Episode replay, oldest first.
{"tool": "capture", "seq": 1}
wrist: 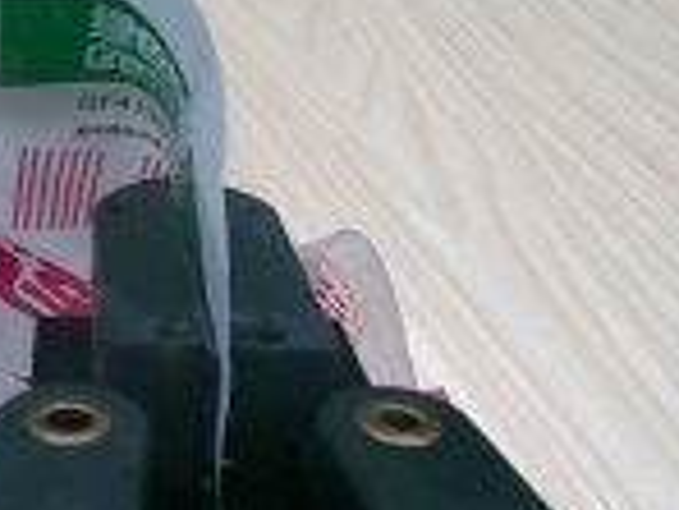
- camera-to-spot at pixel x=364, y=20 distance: 39.5 cm
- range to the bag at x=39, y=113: 10.5 cm
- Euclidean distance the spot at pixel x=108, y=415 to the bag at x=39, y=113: 4.6 cm
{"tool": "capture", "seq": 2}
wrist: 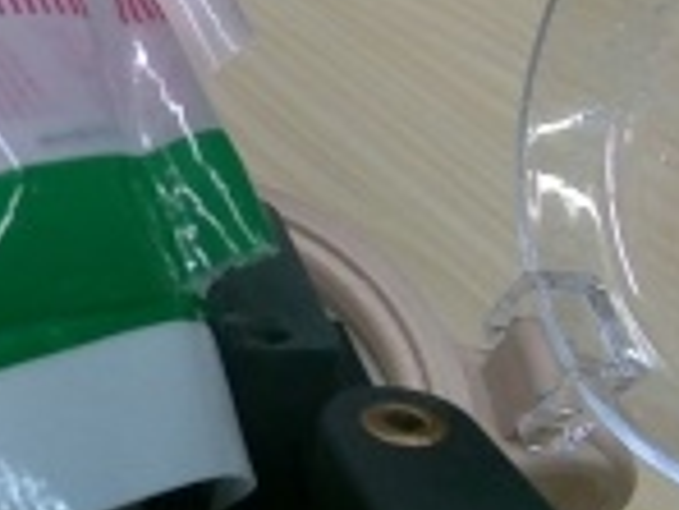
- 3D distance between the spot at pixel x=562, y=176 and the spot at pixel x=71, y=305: 8.4 cm
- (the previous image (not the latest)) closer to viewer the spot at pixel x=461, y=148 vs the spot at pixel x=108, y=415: the spot at pixel x=108, y=415
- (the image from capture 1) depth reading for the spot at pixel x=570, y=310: 31.7 cm
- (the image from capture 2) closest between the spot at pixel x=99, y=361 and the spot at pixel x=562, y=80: the spot at pixel x=99, y=361
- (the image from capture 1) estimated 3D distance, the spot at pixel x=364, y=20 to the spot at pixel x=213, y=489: 33.1 cm
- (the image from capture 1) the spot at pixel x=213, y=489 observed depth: 8.3 cm
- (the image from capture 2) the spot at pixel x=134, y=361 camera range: 7.6 cm
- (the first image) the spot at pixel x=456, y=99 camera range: 37.4 cm
